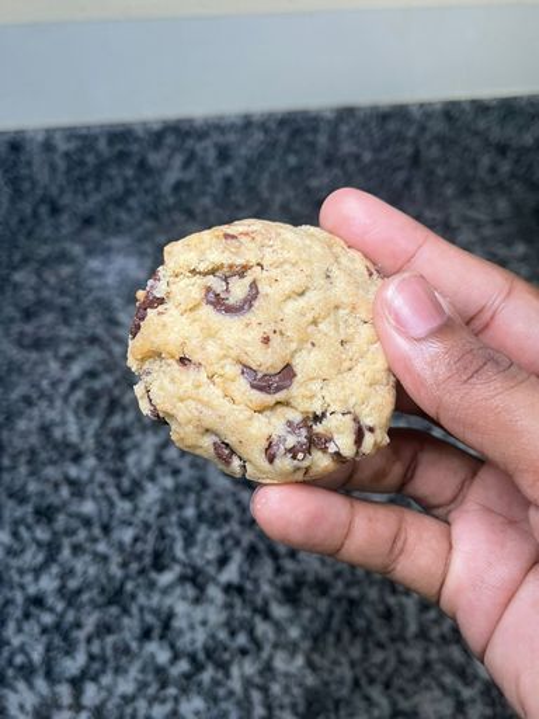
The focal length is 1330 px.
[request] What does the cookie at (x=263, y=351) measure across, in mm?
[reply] 62
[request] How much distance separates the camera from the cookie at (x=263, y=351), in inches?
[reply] 11.2
